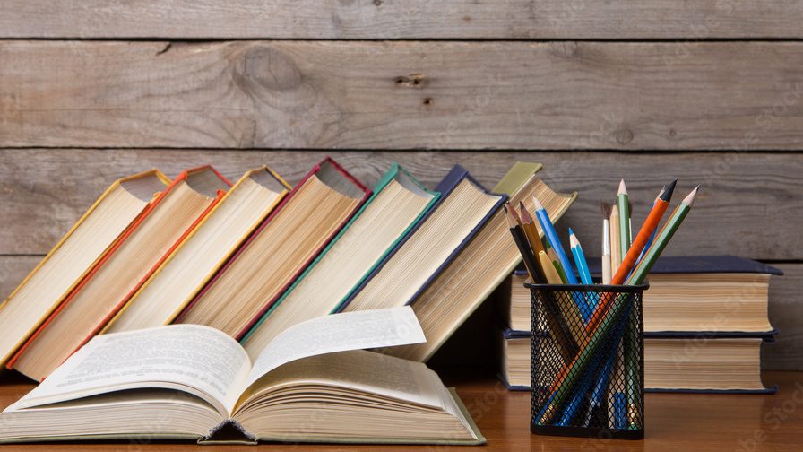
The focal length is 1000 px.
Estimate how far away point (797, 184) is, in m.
0.84
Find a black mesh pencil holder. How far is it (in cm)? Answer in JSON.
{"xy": [588, 361], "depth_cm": 57.3}
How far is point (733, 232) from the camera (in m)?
0.84
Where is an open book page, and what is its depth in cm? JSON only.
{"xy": [352, 401], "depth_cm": 57.7}
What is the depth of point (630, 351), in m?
0.58
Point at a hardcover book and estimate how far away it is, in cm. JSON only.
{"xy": [244, 386], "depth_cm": 59.3}
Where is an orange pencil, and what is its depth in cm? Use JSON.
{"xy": [643, 235], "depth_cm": 58.3}
